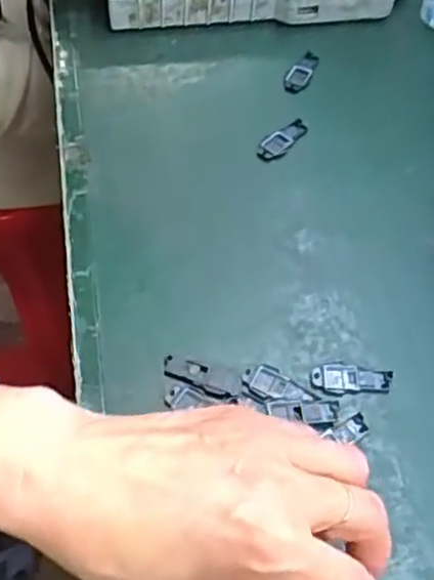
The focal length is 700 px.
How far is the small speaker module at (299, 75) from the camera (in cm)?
47.8
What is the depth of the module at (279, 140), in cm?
44.2
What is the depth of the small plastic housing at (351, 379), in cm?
35.1
